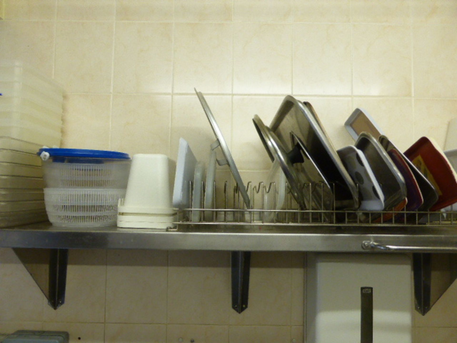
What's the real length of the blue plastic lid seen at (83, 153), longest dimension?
0.25 m.
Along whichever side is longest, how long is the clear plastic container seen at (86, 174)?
0.24 m.
